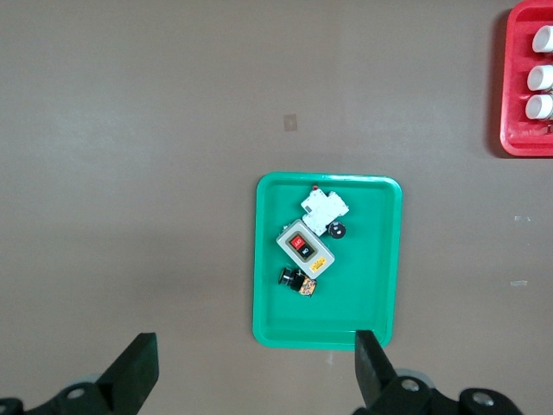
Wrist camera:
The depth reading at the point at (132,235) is 64.0 centimetres.
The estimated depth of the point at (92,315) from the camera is 65.9 centimetres.
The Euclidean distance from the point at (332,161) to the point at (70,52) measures 51.8 centimetres.
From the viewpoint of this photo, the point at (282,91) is 60.9 centimetres away.
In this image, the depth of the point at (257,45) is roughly 60.1 centimetres.
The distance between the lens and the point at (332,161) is 62.2 centimetres.
